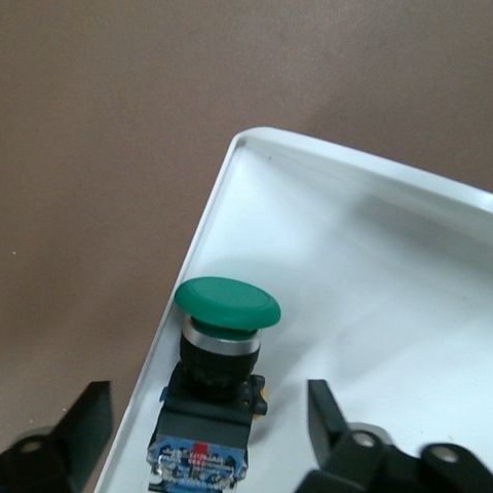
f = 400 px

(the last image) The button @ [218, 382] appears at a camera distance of 5 inches.
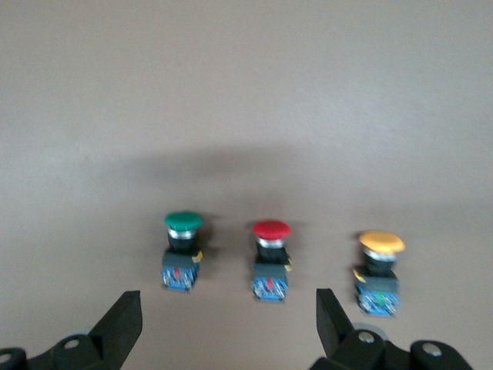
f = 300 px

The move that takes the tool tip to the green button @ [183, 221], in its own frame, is 2 inches left, 0 inches up and 6 inches forward.
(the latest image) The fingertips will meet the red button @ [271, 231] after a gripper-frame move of 1 inch right, 0 inches up and 5 inches forward.
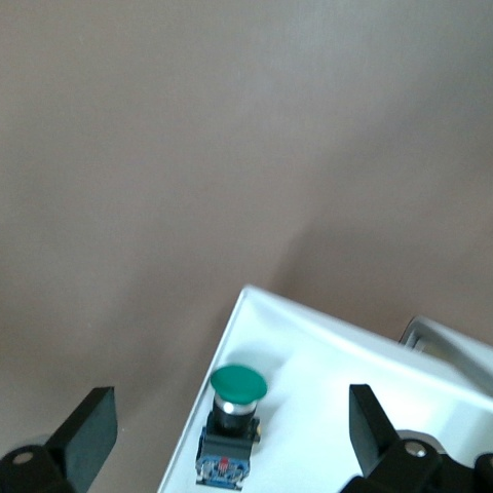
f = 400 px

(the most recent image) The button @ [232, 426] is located 4 inches from the end effector's fingertips.
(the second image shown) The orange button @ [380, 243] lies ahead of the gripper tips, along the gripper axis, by 5 inches.
